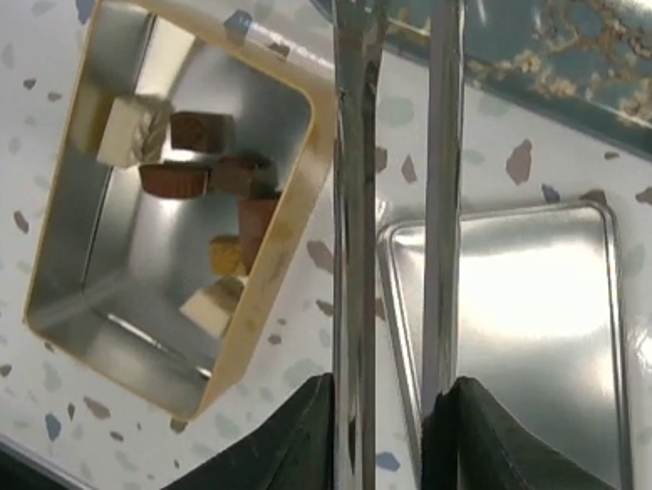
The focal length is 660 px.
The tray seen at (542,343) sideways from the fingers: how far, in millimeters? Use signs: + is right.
74
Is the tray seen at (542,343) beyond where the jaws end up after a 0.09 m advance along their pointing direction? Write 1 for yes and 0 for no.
1
